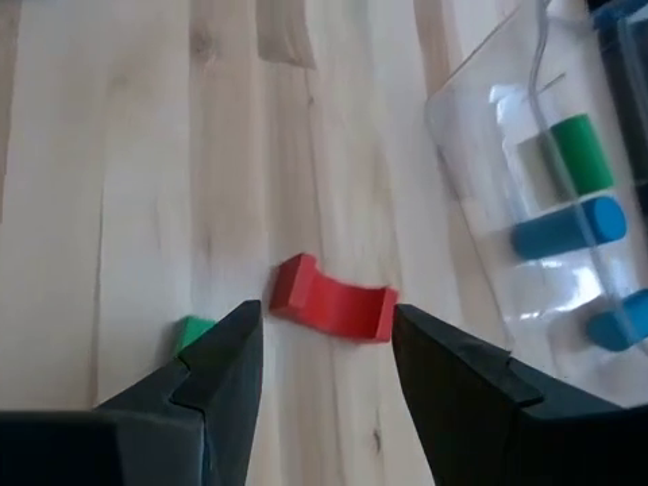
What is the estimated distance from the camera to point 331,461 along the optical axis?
0.761 ft

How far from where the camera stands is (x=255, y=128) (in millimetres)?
261

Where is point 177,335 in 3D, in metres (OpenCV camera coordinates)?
(-0.073, 0.046, 0.212)

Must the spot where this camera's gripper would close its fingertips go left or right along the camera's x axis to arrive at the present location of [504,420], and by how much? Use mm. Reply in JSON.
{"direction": "right", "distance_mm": 22}

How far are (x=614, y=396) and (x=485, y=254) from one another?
0.495 ft

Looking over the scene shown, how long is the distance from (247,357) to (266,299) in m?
0.155

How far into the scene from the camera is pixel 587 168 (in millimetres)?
350

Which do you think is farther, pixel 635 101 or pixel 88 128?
pixel 635 101

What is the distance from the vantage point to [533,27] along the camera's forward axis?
24.8 centimetres

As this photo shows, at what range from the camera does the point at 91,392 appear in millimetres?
190

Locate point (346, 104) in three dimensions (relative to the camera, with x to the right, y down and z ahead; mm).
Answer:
(14, -93, 296)

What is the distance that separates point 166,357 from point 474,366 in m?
0.173

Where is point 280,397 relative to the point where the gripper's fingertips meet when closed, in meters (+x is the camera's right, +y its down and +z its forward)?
(-0.026, 0.062, 0.118)

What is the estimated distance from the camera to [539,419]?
55 mm

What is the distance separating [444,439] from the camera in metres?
0.079

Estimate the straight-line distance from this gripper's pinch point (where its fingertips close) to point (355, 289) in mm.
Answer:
140

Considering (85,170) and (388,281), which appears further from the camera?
(388,281)

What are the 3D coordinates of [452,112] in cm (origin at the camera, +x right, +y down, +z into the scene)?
(9.7, -9.9, 33.9)

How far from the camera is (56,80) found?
216 millimetres

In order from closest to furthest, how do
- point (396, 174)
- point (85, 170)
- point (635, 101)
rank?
point (85, 170) → point (396, 174) → point (635, 101)

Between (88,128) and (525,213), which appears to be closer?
(88,128)

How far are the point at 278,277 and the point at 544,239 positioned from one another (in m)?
0.192

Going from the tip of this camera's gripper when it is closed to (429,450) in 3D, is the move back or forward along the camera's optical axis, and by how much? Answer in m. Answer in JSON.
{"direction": "back", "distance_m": 0.025}

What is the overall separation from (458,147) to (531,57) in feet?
0.277

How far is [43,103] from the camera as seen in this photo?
0.690 ft

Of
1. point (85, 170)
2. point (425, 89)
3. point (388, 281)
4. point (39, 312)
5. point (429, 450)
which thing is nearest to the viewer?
point (429, 450)

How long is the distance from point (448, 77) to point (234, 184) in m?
0.201
